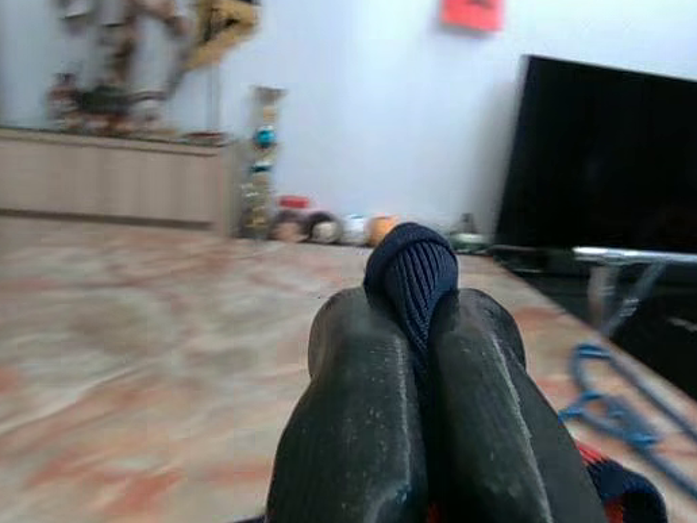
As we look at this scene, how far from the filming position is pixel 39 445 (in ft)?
1.31

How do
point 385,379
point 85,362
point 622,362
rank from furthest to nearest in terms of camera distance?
point 622,362 > point 85,362 > point 385,379

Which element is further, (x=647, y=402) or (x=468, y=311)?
(x=647, y=402)

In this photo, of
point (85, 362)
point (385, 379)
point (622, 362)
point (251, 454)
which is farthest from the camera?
point (622, 362)

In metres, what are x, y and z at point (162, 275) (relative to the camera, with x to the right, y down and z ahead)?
(-0.279, 0.021, 0.838)

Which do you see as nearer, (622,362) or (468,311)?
(468,311)

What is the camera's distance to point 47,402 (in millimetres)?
453

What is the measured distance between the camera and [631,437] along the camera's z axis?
480 millimetres

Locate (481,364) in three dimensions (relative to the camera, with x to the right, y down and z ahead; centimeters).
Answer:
(1.7, 1.3, 6.8)

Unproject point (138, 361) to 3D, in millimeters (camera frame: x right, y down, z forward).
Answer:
(-204, 98, 540)

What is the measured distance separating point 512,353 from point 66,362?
54.1 cm

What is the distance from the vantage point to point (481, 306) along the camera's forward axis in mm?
81

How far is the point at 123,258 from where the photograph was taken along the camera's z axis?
89.4 cm

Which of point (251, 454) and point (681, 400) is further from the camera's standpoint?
point (681, 400)

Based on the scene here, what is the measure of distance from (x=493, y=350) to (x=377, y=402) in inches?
0.71

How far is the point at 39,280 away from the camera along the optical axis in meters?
0.79

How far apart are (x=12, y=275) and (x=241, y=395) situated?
0.51 metres

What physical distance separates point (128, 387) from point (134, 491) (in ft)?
0.48

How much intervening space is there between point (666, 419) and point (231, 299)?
1.753ft

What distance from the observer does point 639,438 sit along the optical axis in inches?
18.75

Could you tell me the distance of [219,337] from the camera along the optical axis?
0.61 metres

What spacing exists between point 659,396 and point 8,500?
0.59 m

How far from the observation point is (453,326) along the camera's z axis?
0.247 ft
